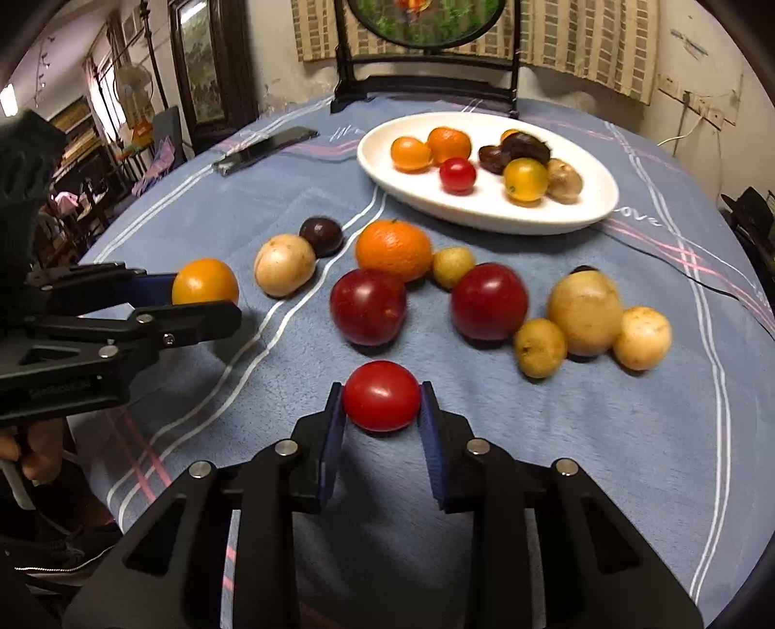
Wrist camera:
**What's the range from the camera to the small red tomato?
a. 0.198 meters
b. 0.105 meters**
b

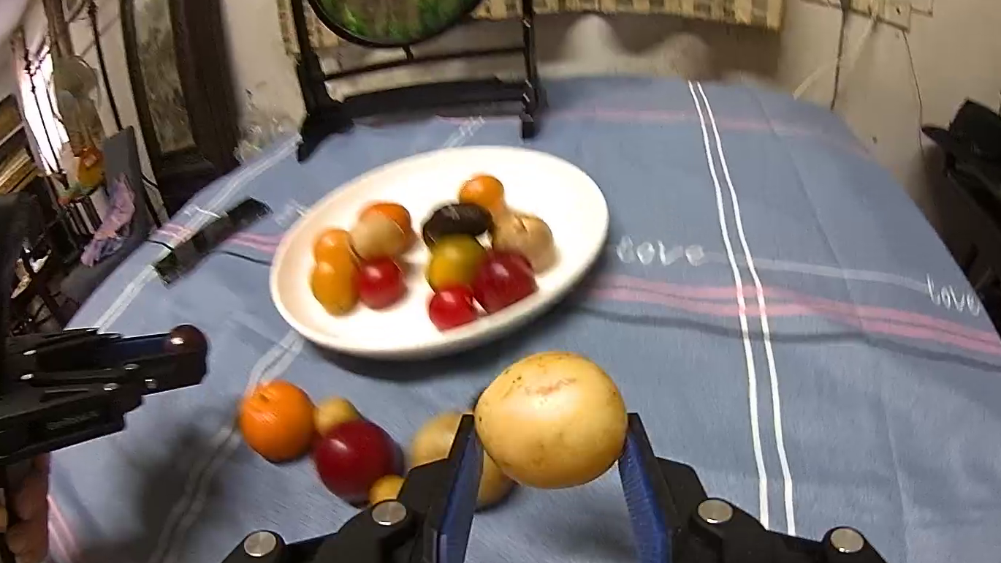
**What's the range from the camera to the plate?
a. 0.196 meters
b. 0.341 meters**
b

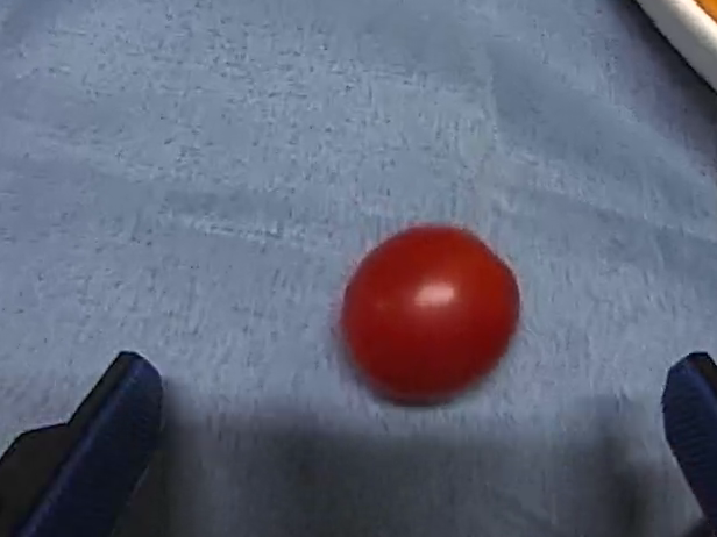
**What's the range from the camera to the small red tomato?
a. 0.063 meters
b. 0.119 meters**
b

